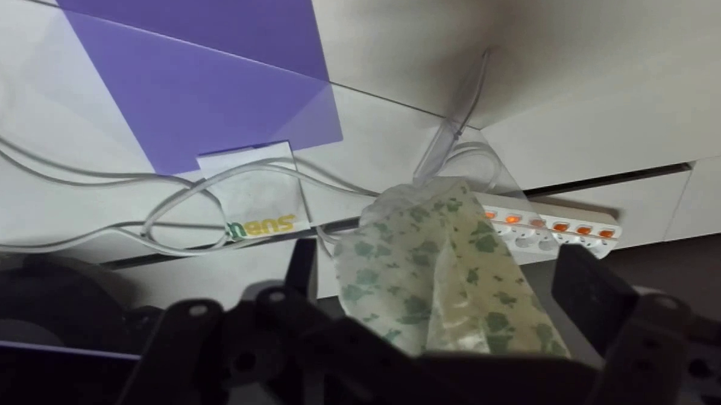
From the camera, how far is the spot at pixel column 49, row 296?
(1) 1421 millimeters
(2) 649 millimeters
(3) 136 millimeters
(4) 297 millimeters
2
How far back is the spot at pixel column 486, row 112 relative to the spot at pixel column 481, row 253, as seen by the camera?
(1) 168 millimeters
(2) 296 millimeters
2
Quick one: the spot at pixel column 602, row 83 or the spot at pixel column 337, row 348, which is farther out from the camera?
(1) the spot at pixel column 602, row 83
(2) the spot at pixel column 337, row 348
1
How far into the scene is the spot at pixel column 187, row 352, counting from the camera?
(1) 177 millimeters
(2) 92 millimeters
(3) 342 millimeters
(4) 47 millimeters
2
In this picture, how far from the camera is the spot at pixel column 245, row 380?
(1) 115 millimeters
(2) 67 millimeters
1
How distant is the spot at pixel column 602, row 83 from the spot at pixel column 49, row 296?
(1) 6217 millimeters
(2) 830 millimeters
(3) 1624 millimeters
(4) 3177 millimeters
2
